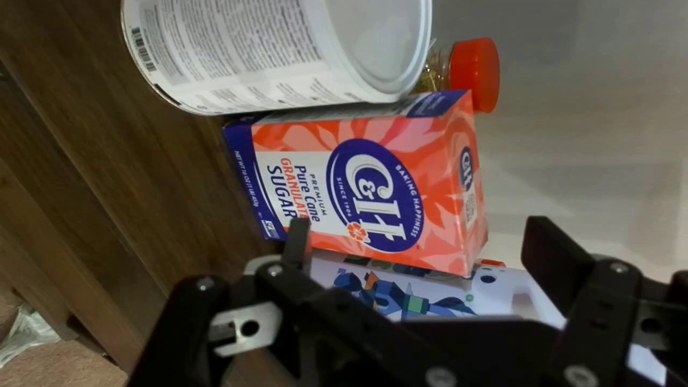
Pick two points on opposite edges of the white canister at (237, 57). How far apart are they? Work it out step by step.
Actual size: about 16.6 cm
Opposite edges: (133, 57), (425, 57)
Apparent size = 425 - 133 = 292 px
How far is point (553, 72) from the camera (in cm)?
44.3
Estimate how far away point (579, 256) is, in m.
0.126
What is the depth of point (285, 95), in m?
0.199
